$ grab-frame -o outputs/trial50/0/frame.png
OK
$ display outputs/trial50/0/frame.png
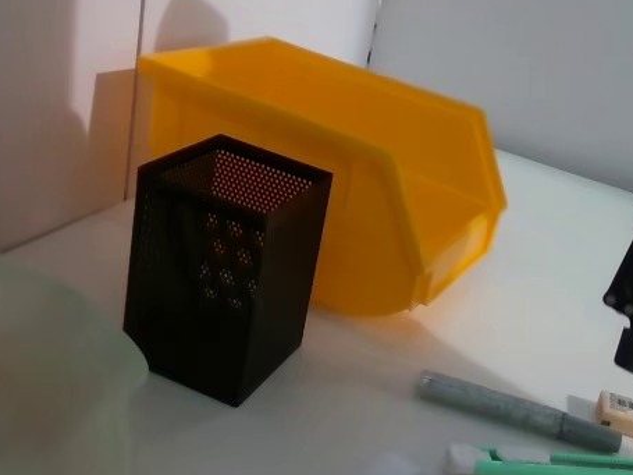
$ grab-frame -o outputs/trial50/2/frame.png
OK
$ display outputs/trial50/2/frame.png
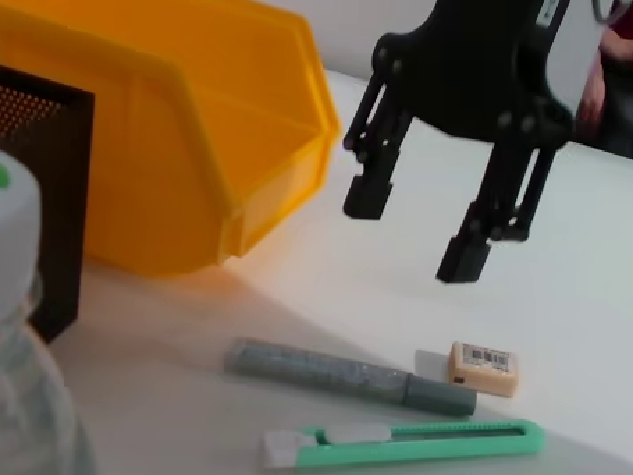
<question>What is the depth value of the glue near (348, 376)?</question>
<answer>37 cm.</answer>
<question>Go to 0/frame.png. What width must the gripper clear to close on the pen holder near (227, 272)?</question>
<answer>10 cm.</answer>
